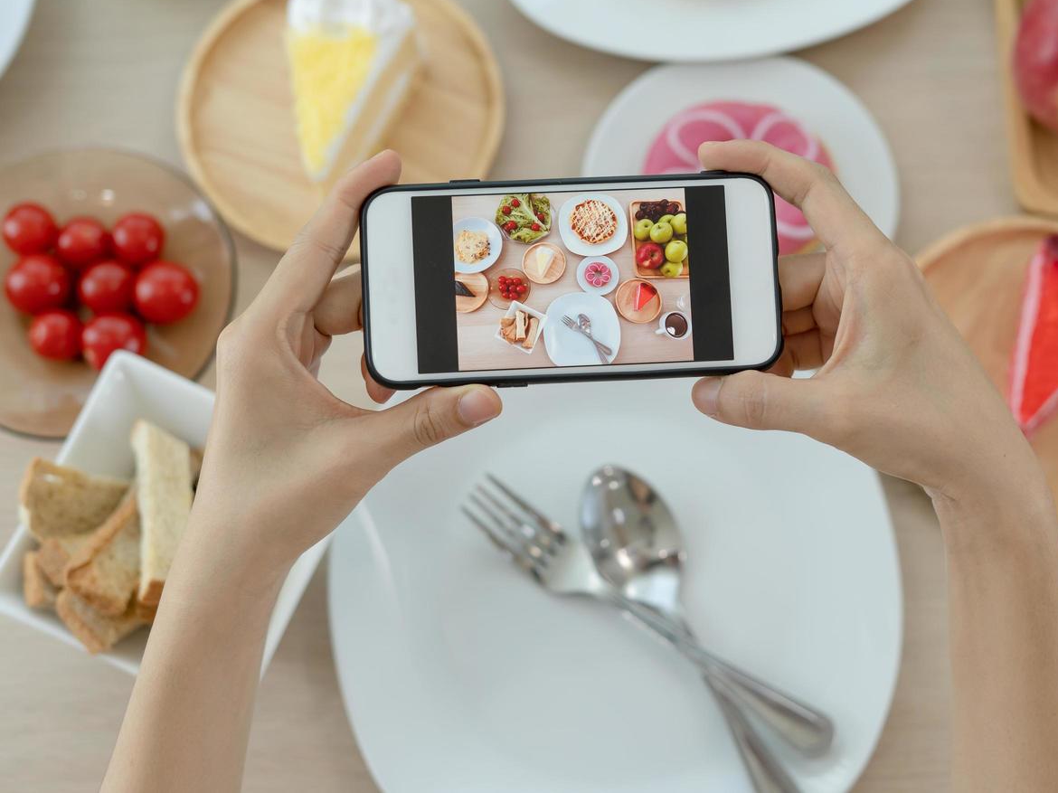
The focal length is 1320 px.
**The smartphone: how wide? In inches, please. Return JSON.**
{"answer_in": 2.7}

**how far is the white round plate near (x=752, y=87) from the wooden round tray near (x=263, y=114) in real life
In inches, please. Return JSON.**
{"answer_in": 9.5}

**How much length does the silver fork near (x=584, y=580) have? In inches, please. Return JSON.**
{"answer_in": 6.9}

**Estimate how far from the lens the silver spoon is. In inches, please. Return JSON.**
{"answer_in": 22.3}

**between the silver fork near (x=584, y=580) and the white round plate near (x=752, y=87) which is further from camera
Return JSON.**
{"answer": "white round plate"}

